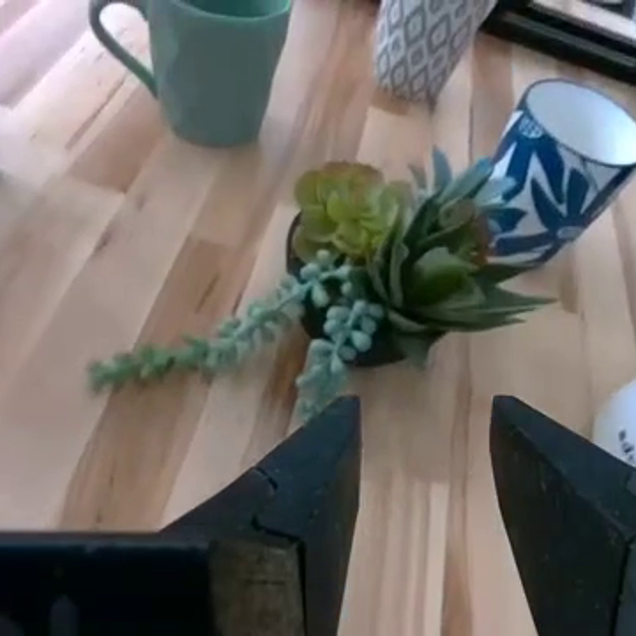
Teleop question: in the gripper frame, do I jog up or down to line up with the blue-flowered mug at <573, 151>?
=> Move the gripper up.
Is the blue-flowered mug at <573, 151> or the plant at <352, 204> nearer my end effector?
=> That's the plant.
